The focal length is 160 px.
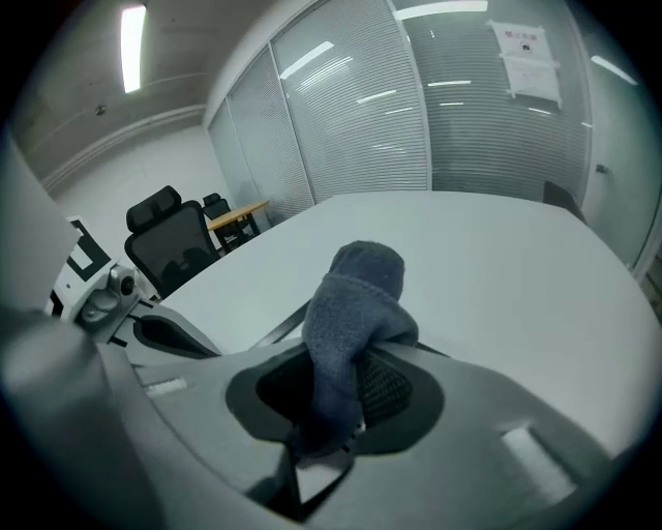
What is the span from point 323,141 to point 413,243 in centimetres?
132.9

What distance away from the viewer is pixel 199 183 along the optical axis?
2.285 metres

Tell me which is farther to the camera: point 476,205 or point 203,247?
point 203,247

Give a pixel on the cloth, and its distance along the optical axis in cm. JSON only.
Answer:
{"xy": [353, 306], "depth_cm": 8.3}

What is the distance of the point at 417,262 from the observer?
0.223 m

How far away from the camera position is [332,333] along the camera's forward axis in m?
0.080

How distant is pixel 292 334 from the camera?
0.157m

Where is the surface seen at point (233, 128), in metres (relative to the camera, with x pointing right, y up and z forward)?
(-1.448, 1.899, 1.624)

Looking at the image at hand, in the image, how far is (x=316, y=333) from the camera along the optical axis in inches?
3.33

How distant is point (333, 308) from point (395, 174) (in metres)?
1.191

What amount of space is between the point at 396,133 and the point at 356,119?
0.316m

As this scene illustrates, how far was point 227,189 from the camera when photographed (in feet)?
8.715

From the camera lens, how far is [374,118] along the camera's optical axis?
32.60 inches

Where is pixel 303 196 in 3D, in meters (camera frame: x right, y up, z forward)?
(-0.333, 0.710, 1.632)

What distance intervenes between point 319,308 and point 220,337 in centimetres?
19.9

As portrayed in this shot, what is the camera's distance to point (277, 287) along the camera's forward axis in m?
0.254

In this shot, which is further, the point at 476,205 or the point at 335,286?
the point at 476,205

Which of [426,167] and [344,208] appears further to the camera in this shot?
[426,167]
